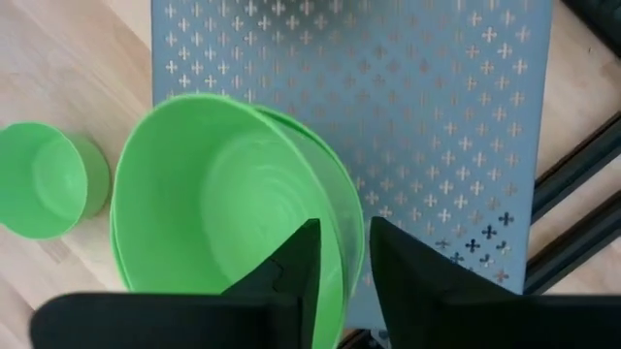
**I want to know how far point 579,170 is from the camera. Tell me briefly.**
25.7 centimeters, roughly.

**I want to know how far point 306,31 is from the camera. Tell me briefly.**
17.1 centimeters, roughly.

**I want to know how far point 493,56 is from the camera. Tell me briefly.**
15.5 centimeters, roughly.

